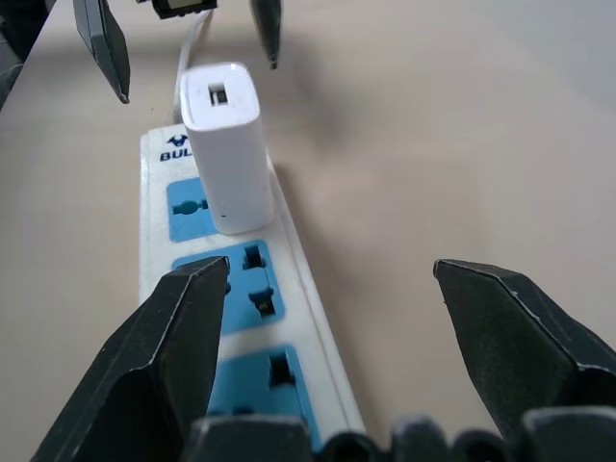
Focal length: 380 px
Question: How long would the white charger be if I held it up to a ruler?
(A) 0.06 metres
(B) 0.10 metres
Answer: A

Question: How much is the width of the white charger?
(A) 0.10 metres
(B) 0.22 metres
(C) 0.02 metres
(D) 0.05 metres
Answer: C

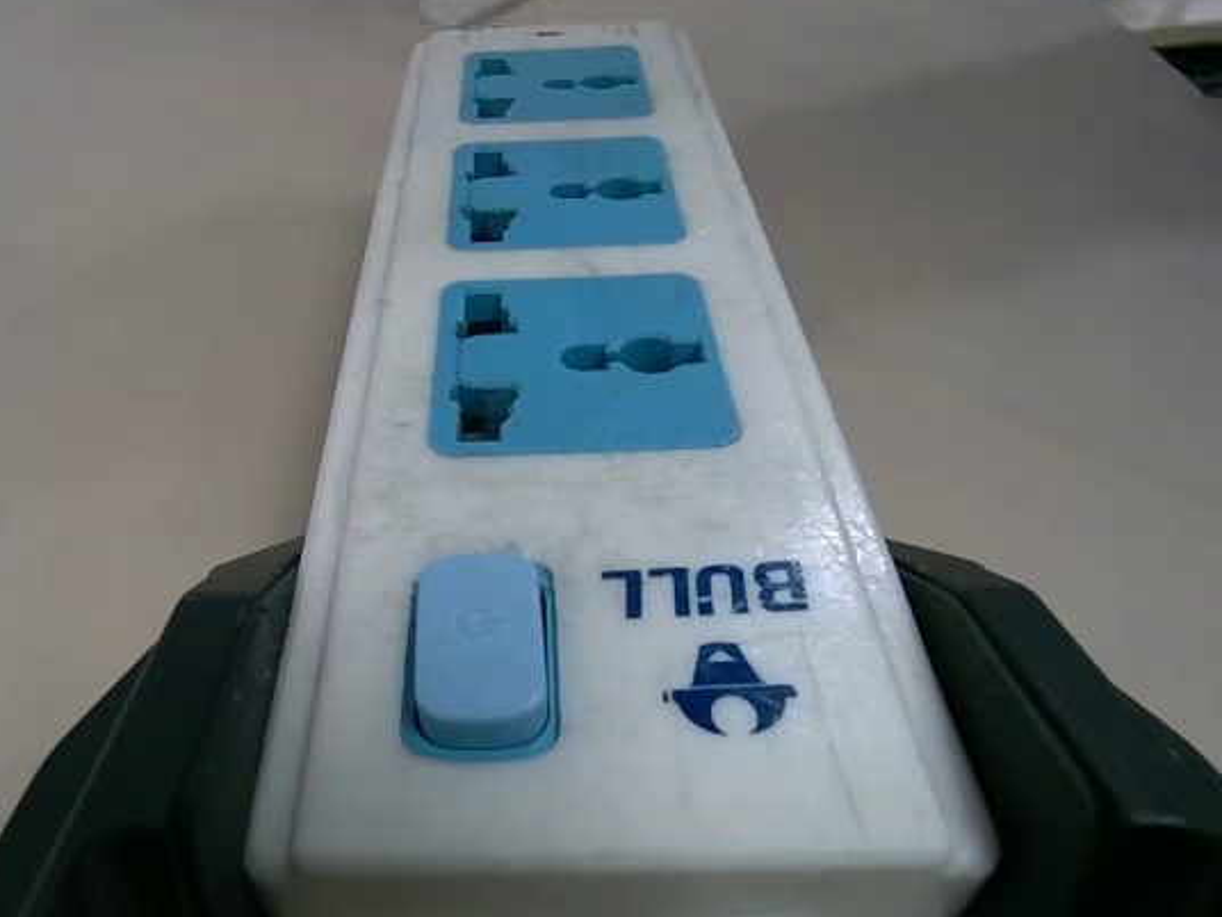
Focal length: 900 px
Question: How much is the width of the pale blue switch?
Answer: 0.01 metres

